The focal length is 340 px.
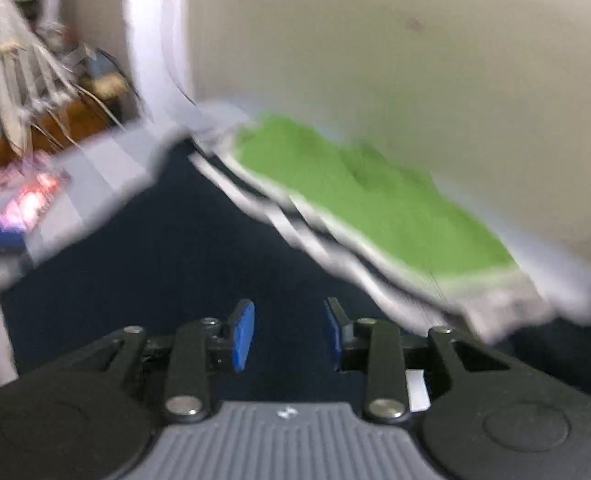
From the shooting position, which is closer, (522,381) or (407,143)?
(522,381)

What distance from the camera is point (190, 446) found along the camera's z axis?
48 millimetres

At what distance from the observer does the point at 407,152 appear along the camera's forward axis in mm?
512

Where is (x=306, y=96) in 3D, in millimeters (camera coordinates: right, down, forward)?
(21, -275, 613)

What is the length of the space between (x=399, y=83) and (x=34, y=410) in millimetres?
539

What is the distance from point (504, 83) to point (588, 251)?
0.835ft

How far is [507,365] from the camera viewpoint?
0.236 feet

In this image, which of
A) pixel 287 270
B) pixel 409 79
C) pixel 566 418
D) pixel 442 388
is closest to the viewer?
pixel 566 418

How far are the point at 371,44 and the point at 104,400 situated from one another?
0.555m

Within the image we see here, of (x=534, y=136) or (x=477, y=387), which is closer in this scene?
(x=477, y=387)

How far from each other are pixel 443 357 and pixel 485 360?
0.55 inches

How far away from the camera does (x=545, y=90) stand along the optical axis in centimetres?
31.3

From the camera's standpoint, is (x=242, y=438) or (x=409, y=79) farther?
(x=409, y=79)

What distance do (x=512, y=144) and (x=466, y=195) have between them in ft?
0.365

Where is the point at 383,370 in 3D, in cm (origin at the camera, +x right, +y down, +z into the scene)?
(2.1, 3.0, 7.4)

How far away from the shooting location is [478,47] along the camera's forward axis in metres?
0.355

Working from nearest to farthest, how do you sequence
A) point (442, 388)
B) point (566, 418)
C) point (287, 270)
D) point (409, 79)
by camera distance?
1. point (566, 418)
2. point (442, 388)
3. point (287, 270)
4. point (409, 79)

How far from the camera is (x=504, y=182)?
16.07 inches

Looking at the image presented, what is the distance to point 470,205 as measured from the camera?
1.525ft

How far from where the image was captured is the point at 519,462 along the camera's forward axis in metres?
0.038

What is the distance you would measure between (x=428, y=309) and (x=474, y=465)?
26.6cm

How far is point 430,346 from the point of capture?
0.298 feet

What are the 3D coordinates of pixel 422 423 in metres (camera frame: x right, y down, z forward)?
(0.024, 0.034, 0.053)
